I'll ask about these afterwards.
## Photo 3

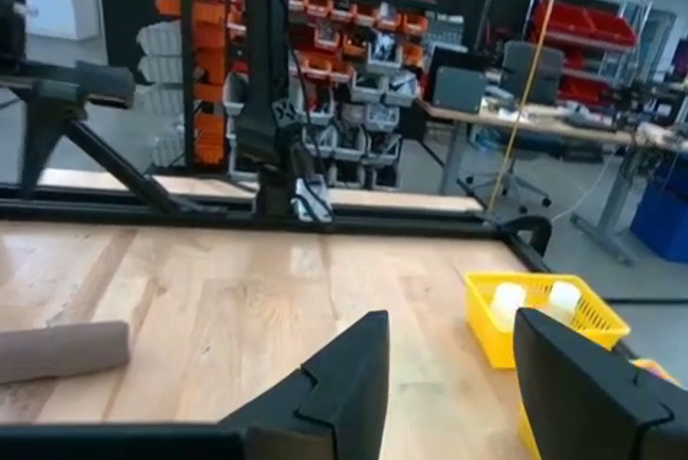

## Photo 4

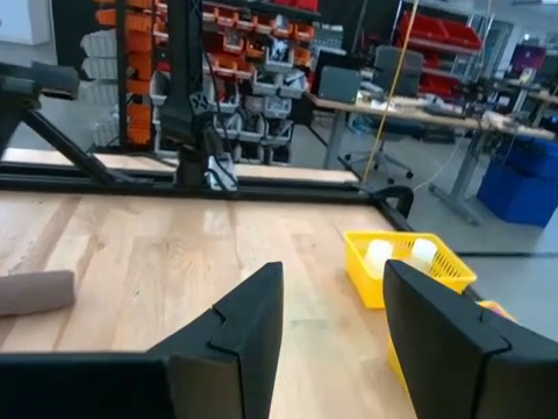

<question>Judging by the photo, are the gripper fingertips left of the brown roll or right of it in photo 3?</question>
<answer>Right</answer>
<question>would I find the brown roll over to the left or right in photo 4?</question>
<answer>Left</answer>
